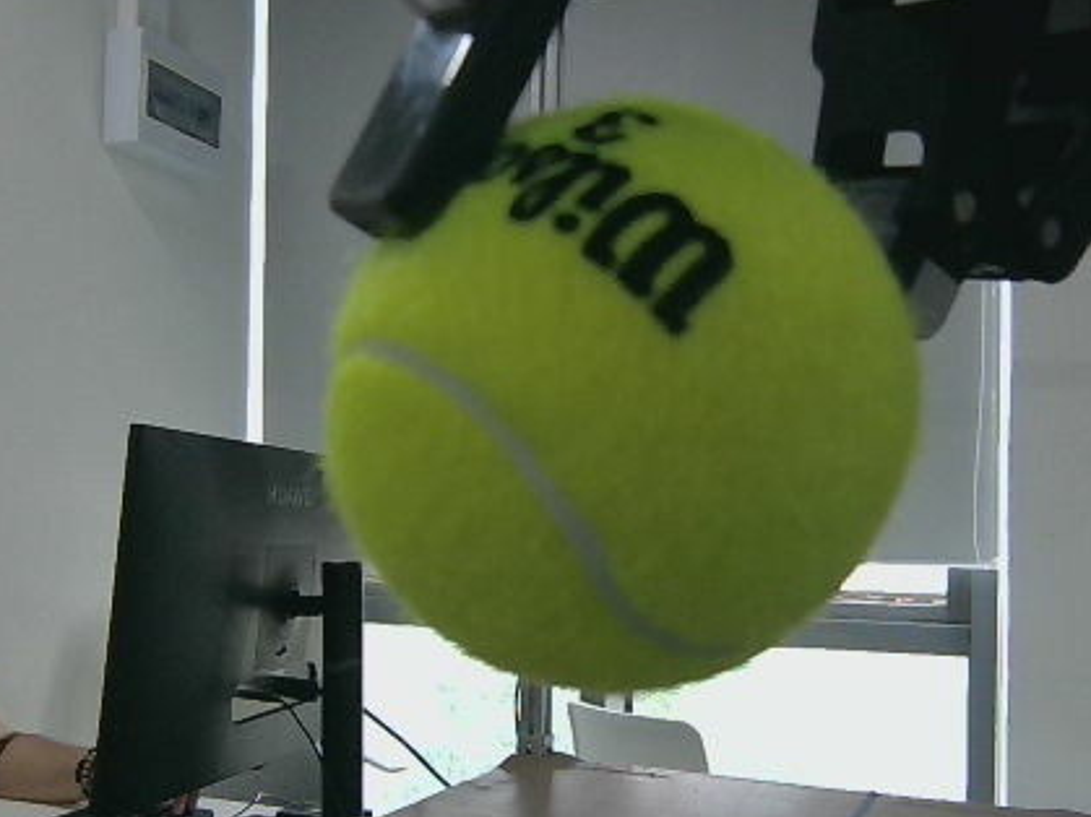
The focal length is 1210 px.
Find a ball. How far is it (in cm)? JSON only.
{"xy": [621, 412], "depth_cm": 12.5}
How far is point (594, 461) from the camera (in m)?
0.126
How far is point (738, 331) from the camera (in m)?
0.126
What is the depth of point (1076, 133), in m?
0.177
